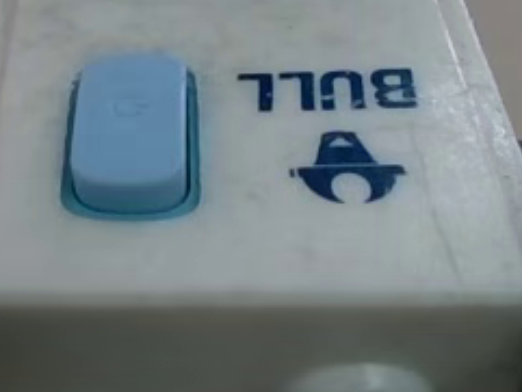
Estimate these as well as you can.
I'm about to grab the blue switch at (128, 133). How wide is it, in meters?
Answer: 0.011 m
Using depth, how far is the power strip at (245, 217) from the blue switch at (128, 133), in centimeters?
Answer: 1.4 cm
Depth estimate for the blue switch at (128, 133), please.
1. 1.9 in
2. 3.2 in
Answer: 2.
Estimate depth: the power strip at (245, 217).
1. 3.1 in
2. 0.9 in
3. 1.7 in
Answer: 1.
